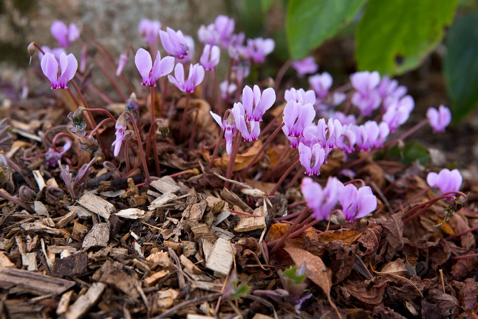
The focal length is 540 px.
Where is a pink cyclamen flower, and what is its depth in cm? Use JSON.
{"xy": [226, 128], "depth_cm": 35.2}
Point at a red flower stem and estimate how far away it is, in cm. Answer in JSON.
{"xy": [153, 133], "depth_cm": 39.2}
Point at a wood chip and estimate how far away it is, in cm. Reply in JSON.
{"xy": [96, 204], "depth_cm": 37.8}
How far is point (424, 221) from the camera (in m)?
0.416
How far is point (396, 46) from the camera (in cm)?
53.3
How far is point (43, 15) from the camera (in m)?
0.548
